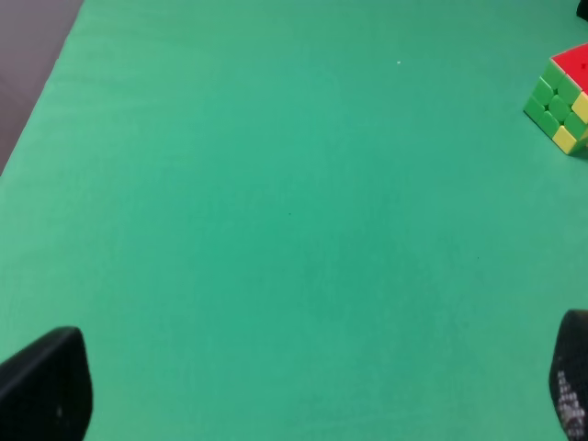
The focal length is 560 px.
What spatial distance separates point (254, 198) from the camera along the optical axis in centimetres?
42.2

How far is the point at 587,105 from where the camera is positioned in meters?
0.422

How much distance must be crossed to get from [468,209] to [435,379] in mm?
140

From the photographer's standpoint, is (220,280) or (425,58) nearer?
(220,280)

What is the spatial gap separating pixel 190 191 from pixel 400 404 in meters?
0.215

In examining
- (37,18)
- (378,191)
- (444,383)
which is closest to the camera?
(444,383)

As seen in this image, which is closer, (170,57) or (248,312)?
(248,312)

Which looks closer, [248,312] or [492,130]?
[248,312]

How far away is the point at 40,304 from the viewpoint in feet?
1.191

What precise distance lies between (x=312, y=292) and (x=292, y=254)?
0.033m

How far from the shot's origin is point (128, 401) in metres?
0.322

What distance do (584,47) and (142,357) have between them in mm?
403

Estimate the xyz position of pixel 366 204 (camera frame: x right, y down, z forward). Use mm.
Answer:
(55, -9, 419)

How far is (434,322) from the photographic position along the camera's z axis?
0.356 meters

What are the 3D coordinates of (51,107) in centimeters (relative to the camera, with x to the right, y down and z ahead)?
(-20.8, -9.4, 48.7)

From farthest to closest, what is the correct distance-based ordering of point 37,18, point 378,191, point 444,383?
point 37,18, point 378,191, point 444,383

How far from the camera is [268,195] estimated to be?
1.393 feet

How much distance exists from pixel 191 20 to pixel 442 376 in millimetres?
420

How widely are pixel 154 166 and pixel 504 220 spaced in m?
0.269

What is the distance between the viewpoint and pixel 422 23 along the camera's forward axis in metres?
0.568

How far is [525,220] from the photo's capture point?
40.9 centimetres

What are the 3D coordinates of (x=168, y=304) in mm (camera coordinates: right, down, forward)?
(-81, 57, 363)

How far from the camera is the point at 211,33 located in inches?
21.88
